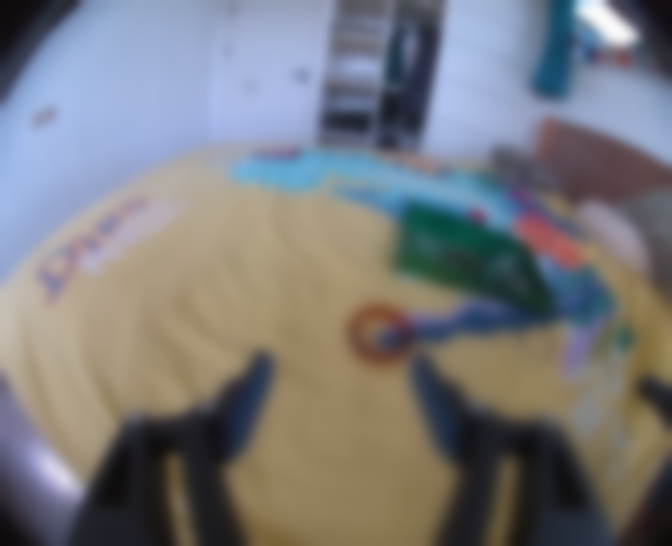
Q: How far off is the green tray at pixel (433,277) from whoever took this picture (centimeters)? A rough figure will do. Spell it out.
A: Thirty-eight centimetres.
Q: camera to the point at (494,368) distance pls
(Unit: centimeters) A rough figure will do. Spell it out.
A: Twenty-seven centimetres.
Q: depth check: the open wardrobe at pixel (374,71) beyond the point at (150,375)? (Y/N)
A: Y.
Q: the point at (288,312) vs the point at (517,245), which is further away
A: The point at (517,245).
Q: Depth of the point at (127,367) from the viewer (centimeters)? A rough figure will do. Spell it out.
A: Twenty centimetres.
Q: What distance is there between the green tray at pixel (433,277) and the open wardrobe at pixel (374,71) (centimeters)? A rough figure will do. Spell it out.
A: Two hundred five centimetres.
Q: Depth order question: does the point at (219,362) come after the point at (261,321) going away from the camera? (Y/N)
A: N.
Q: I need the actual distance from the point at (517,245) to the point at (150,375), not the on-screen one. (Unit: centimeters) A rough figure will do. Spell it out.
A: Seventy centimetres.
